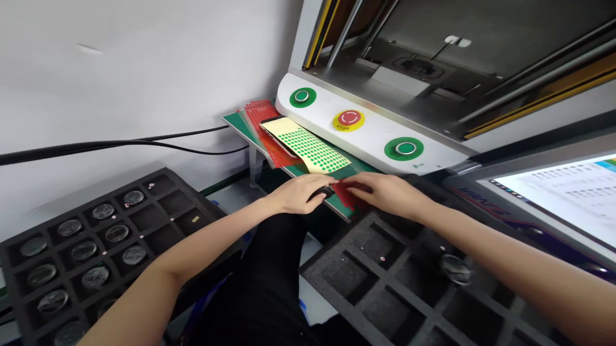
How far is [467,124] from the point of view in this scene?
0.39m

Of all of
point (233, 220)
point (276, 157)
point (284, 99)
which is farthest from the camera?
point (284, 99)

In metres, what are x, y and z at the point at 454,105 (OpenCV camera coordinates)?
(0.276, -0.177, 0.430)

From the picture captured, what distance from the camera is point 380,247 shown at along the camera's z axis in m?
0.30

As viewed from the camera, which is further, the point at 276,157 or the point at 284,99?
the point at 284,99

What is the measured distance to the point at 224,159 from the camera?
657 millimetres

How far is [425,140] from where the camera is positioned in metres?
0.37

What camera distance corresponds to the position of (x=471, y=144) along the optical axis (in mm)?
357

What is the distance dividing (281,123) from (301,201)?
0.24 metres

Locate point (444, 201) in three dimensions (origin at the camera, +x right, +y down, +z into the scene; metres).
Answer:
(0.221, 0.064, 0.360)

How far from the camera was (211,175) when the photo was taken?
623mm

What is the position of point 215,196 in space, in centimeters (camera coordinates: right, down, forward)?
(-52.3, 18.3, 84.5)

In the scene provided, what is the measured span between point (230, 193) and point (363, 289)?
81.2cm

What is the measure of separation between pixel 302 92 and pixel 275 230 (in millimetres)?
469

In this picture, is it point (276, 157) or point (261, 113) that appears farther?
point (261, 113)

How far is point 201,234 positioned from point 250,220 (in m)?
0.08

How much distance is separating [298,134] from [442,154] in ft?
0.85

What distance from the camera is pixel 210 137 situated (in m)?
0.48

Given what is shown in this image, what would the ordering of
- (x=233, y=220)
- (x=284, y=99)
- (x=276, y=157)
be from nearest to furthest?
(x=233, y=220), (x=276, y=157), (x=284, y=99)

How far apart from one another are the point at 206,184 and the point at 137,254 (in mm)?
407

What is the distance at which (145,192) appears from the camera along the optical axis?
301 mm

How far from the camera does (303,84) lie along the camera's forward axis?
15.29 inches

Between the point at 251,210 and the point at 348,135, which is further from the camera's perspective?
the point at 348,135
